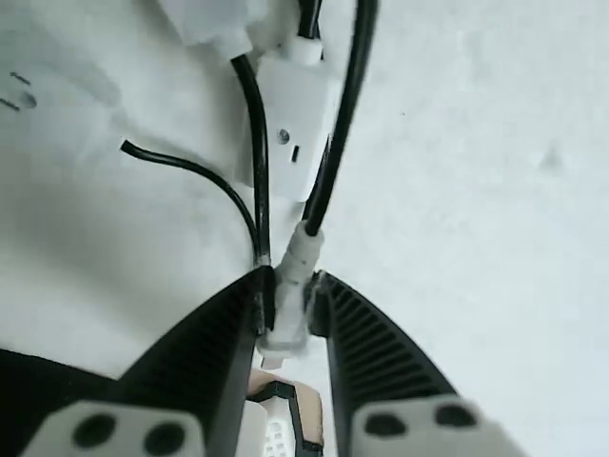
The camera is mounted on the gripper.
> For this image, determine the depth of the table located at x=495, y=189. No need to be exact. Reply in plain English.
Looking through the camera, the table located at x=495, y=189 is about 0.18 m away.
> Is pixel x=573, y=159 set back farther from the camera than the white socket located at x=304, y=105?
yes
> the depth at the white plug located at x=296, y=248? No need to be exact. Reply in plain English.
Seen from the camera, the white plug located at x=296, y=248 lies at a depth of 0.13 m.
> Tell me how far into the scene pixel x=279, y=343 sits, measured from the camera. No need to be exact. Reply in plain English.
From where the picture was taken, pixel x=279, y=343 is about 0.14 m away.
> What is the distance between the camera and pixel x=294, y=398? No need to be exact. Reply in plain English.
Pixel x=294, y=398 lies at roughly 0.26 m from the camera.
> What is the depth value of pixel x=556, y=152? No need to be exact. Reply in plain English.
The estimated depth of pixel x=556, y=152 from the camera is 0.16 m.
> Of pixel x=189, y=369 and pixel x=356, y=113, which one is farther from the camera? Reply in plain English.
Between pixel x=356, y=113 and pixel x=189, y=369, the greater distance from the camera belongs to pixel x=356, y=113.
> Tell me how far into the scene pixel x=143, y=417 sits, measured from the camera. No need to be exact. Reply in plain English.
Pixel x=143, y=417 has a depth from the camera of 0.07 m.
